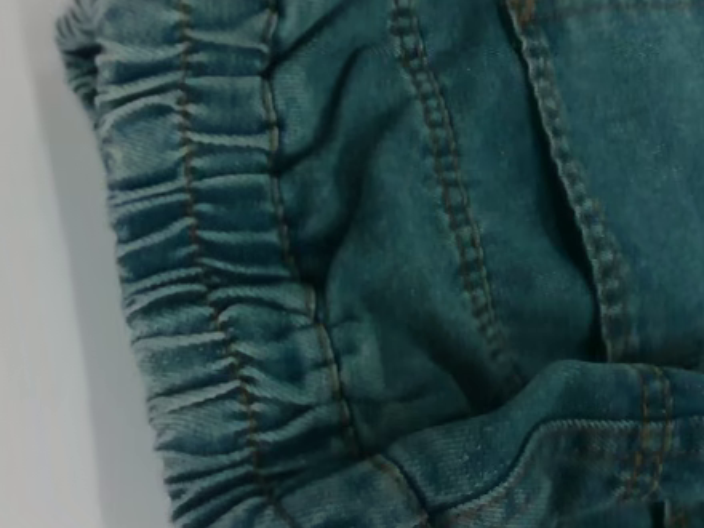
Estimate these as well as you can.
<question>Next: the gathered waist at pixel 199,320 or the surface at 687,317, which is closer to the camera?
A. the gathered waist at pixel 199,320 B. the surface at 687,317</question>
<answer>A</answer>
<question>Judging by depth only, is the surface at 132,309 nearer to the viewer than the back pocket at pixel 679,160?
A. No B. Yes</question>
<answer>B</answer>
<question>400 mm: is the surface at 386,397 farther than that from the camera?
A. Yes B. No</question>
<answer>B</answer>
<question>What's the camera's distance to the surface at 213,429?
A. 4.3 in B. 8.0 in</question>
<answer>B</answer>
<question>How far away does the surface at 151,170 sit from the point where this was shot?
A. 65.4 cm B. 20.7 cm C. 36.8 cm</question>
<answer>B</answer>
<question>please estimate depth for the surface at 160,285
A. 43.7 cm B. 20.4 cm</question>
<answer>B</answer>
